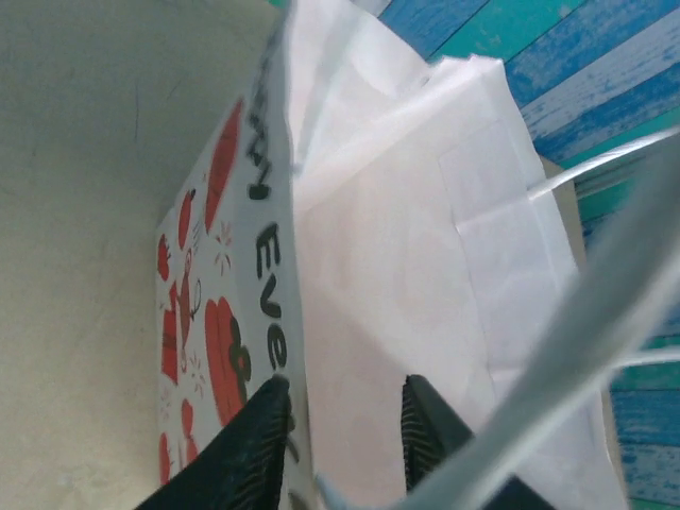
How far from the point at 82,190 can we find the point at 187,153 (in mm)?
93

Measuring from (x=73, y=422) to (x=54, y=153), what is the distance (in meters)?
0.20

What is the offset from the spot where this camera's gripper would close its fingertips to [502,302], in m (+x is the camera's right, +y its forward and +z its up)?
(0.069, 0.085, 0.013)

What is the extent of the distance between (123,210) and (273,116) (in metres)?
0.27

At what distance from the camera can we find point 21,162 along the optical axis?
0.990 ft

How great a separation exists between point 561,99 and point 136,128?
60.3 centimetres

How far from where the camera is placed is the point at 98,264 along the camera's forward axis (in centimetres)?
31.2

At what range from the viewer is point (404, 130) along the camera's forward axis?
205 millimetres

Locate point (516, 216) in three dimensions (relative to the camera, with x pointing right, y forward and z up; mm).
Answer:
(74, 174, 17)

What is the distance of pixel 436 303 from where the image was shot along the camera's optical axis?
21.4 centimetres

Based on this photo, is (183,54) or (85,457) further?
(183,54)

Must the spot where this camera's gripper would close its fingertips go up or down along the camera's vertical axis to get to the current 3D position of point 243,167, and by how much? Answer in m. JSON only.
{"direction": "up", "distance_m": 0.061}

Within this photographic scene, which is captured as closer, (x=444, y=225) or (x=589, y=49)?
(x=444, y=225)

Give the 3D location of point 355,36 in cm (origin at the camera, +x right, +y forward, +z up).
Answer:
(0.5, 14.7, 7.8)

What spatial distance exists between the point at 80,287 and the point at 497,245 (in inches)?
11.31

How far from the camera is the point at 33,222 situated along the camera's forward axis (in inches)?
11.65

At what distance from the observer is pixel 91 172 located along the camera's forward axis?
32.6cm

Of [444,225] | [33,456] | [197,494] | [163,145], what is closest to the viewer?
[197,494]

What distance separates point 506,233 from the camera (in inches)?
7.03

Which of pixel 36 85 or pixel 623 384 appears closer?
pixel 36 85

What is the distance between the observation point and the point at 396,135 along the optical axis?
20.8 centimetres

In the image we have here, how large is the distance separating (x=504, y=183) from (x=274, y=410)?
0.467 feet

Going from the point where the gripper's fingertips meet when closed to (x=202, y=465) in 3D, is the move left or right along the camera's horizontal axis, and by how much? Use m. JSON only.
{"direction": "left", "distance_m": 0.024}

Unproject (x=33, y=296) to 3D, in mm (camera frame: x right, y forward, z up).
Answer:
(-214, 284, -29)

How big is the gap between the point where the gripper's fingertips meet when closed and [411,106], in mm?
140

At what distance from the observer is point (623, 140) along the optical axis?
719 mm

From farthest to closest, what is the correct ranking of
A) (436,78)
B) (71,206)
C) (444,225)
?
(71,206), (444,225), (436,78)
